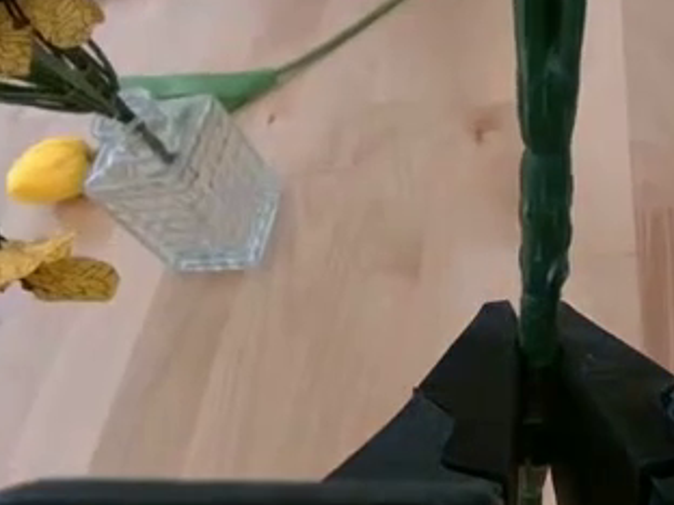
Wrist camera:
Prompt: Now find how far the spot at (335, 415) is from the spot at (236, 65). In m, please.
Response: approximately 0.267 m

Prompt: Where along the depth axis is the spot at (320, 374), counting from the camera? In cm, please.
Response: approximately 30.3 cm

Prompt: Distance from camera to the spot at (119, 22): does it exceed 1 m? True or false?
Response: false

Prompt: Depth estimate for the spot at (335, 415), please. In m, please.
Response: approximately 0.289 m

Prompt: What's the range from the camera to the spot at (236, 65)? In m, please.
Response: approximately 0.468 m

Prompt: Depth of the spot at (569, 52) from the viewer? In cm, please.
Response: approximately 7.2 cm

